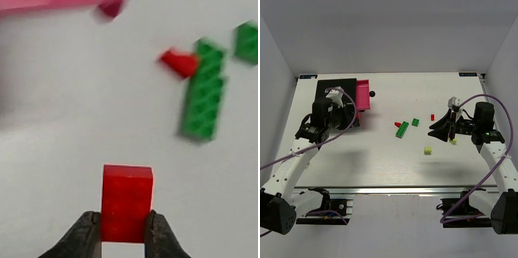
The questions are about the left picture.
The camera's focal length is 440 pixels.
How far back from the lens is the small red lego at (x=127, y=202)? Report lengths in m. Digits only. 0.139
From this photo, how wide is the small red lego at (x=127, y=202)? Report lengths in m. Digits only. 0.016
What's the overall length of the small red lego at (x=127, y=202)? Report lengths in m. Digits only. 0.025
